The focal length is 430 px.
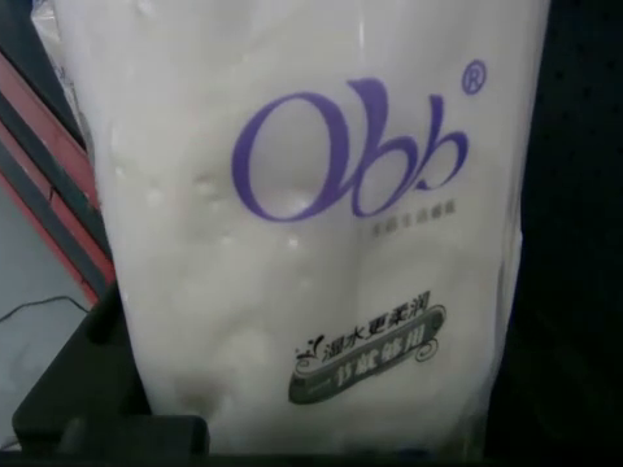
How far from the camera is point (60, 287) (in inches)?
47.04

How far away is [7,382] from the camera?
107.2cm

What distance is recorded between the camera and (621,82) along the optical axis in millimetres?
332

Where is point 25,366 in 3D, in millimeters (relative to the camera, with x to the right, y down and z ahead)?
(-781, 364, 1093)

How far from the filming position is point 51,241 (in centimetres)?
116.3

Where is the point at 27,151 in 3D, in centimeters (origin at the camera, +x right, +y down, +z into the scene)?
(-63.7, -18.5, 90.0)

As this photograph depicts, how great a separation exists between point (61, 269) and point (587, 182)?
1308mm

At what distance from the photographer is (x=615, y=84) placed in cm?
33.4

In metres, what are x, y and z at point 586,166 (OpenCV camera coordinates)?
(0.220, -0.054, 0.370)

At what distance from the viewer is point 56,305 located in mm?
1173

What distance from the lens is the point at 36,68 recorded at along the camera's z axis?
50.3 cm

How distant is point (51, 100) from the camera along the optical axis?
18.74 inches

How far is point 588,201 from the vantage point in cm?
38.0
